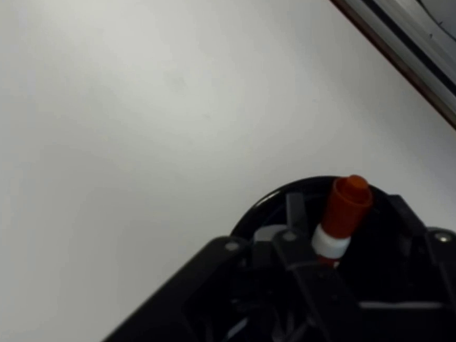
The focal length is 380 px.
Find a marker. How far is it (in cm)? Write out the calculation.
Pixel: (346, 209)
Opposite edges: (324, 212), (359, 225)
Size in the image = √((359 - 324)² + (225 - 212)²) = 37 px
Real size ≈ 1.6 cm
Distance = focal length · real size / size in the image = 380 · 1.6 / 37 = 16.4 cm
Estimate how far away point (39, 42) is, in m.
0.254
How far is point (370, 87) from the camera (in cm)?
29.5
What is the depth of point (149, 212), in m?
0.248
